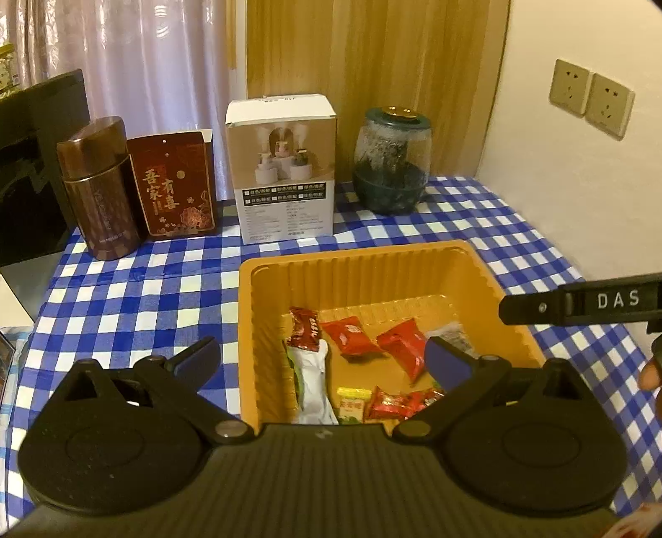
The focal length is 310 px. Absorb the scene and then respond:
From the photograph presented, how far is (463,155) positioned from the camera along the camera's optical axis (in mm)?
619

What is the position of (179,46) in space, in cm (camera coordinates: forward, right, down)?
(86.3, -57.3, -84.8)

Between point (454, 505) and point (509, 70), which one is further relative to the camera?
point (509, 70)

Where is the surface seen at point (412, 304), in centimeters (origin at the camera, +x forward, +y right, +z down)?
(36.9, 9.9, 4.3)

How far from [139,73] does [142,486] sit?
139.4 cm

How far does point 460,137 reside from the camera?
0.58 metres

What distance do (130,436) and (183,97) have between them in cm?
133.1

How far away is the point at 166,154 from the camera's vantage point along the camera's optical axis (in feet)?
1.12

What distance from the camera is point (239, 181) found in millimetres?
370

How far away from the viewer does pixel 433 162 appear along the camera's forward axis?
60.9 cm

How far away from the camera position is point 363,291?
1.170ft

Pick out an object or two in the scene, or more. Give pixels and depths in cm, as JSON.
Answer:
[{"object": "green-lidded jar", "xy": [392, 161], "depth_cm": 43.5}, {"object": "brown tin", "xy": [99, 191], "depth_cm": 32.3}, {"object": "dark red box", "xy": [179, 187], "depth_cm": 37.8}, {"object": "white packet", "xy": [313, 375], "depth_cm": 27.2}, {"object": "orange plastic tray", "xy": [373, 266], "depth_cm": 34.5}, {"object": "white carton", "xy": [285, 170], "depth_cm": 37.3}]

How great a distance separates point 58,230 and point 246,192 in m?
0.50

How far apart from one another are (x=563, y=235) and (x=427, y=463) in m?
0.59

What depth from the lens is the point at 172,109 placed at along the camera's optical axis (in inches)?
41.10

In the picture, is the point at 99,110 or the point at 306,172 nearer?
the point at 306,172

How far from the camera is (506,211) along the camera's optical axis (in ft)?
1.83

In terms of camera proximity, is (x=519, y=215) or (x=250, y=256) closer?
(x=250, y=256)
